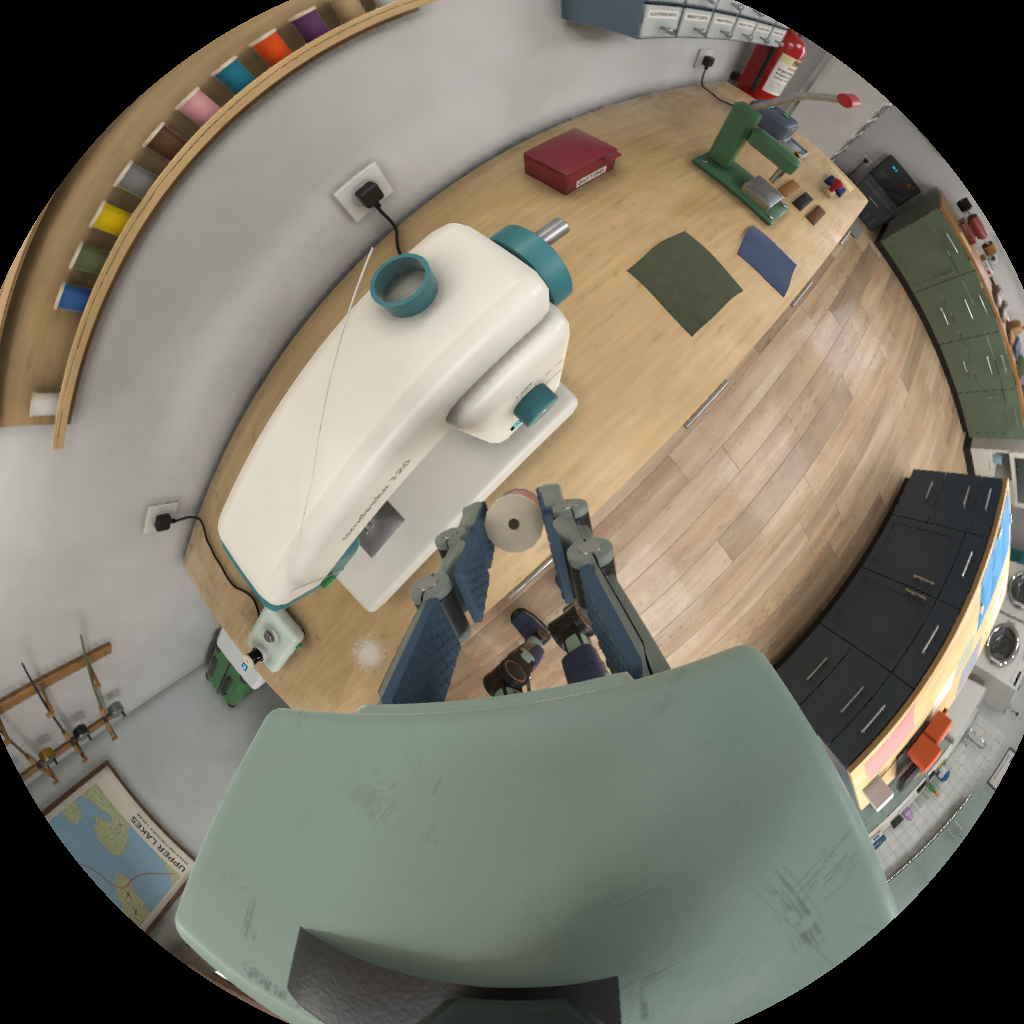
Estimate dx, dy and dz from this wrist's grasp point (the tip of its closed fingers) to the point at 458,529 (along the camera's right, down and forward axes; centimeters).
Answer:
(-2.7, -0.1, -1.4)

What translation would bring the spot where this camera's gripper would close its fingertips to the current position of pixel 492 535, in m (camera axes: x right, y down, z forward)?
(-0.012, 0.003, 0.001)

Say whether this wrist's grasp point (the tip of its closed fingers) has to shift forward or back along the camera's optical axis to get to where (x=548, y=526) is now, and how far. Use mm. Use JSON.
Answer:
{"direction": "back", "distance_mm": 35}

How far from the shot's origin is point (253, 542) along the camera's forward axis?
21.4 cm

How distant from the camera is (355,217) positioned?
1.171 ft

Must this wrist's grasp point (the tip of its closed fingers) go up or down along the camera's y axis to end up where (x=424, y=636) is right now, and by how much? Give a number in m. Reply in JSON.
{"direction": "down", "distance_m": 0.028}

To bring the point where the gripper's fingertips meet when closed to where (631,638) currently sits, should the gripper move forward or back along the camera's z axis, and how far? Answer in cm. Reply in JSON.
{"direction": "back", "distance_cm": 10.0}

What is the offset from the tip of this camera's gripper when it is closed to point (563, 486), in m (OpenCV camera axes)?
(0.071, -0.045, 0.305)

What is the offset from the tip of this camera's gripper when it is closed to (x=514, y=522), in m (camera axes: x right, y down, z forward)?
(-0.001, -0.003, 0.019)

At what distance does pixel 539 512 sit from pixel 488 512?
26 millimetres

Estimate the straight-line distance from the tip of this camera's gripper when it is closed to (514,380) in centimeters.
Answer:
11.0

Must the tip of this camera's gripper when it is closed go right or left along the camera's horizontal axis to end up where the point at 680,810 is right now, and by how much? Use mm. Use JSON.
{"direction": "right", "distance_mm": 16}

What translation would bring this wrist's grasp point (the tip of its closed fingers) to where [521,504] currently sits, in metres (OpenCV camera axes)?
(0.003, -0.013, -0.003)

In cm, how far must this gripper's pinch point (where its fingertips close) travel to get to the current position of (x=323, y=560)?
17.4

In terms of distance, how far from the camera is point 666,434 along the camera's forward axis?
45.0cm

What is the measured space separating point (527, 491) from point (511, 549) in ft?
0.17

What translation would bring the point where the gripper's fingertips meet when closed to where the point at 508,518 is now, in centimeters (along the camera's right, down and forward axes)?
(-0.4, -0.6, -0.1)

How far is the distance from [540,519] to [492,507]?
2.5cm

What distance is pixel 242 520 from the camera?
0.21 metres

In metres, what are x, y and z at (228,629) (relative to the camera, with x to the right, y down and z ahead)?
(-0.703, 0.291, 0.590)
